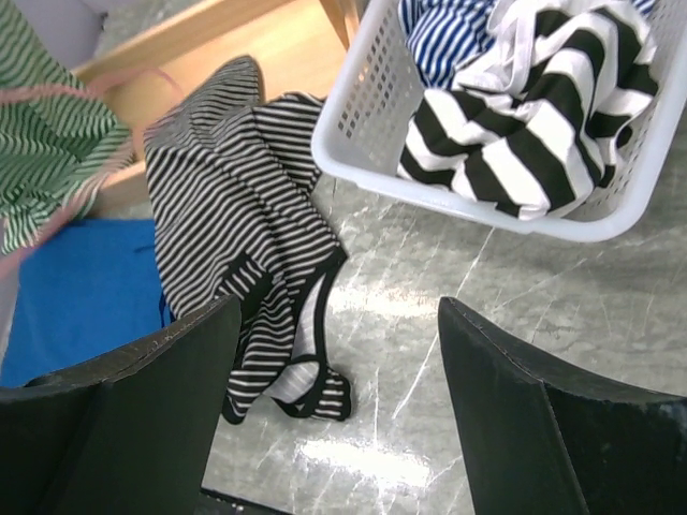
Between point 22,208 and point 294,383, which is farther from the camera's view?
point 22,208

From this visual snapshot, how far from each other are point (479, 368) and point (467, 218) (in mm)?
226

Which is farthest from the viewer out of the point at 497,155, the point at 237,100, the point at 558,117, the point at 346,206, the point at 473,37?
the point at 237,100

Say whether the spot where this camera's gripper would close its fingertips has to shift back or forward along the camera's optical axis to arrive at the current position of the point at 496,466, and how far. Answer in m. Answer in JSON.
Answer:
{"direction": "back", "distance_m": 0.060}

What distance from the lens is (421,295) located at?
415mm

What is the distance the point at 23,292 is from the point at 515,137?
65.5 centimetres

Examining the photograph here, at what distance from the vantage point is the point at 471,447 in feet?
0.353

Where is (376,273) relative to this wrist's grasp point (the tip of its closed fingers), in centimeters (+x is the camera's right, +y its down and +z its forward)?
(3.1, 0.0, 28.9)

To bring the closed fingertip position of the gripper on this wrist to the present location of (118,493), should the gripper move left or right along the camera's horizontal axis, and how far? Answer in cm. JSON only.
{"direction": "left", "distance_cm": 3.8}

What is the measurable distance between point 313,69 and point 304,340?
34.0 centimetres

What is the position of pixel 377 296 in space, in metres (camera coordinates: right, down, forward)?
(0.026, 0.042, 0.431)

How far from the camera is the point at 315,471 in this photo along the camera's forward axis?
407mm

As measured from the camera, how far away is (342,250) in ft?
1.486

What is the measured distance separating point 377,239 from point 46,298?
455 millimetres

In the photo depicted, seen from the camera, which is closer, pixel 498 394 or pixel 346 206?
pixel 498 394

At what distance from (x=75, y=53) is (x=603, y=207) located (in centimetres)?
89.4

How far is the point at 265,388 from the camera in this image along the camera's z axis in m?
0.401

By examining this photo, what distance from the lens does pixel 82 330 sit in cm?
52.4

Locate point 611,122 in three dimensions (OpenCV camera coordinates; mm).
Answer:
(190, -97, 306)

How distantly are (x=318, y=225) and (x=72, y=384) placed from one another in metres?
0.389

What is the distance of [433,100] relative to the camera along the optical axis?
1.132 ft

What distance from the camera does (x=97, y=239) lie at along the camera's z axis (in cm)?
55.9

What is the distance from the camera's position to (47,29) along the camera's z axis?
720mm

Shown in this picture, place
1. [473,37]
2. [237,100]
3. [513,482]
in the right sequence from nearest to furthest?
[513,482] → [473,37] → [237,100]

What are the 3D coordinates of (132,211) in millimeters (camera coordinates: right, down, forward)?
(-309, -61, 590)

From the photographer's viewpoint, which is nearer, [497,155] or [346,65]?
[497,155]

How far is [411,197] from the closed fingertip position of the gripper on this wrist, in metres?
0.201
